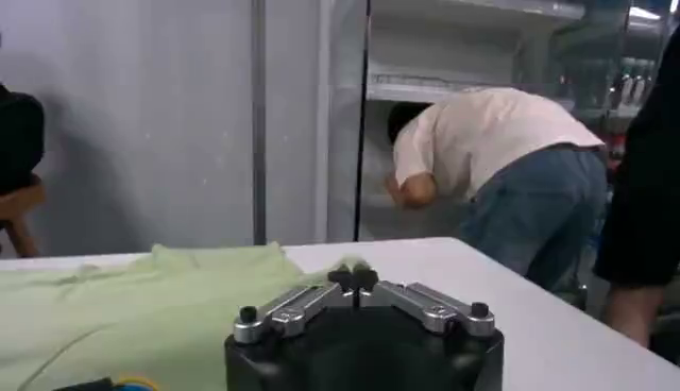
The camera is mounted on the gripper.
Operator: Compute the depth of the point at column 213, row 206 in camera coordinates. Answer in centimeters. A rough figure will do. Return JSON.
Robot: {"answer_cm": 174}
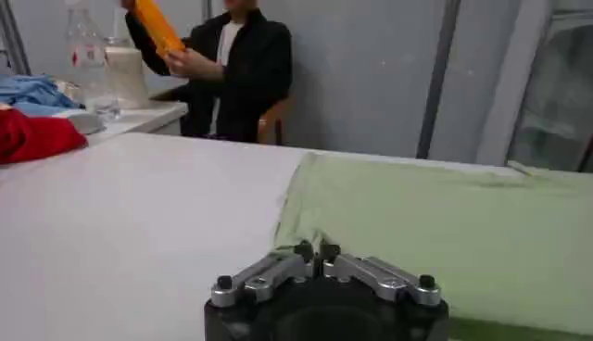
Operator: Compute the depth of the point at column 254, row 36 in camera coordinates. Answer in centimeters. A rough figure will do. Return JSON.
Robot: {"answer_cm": 110}
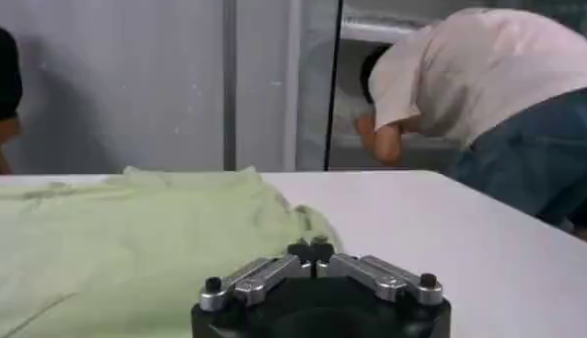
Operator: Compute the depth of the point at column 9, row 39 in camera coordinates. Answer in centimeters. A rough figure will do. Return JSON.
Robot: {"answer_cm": 116}
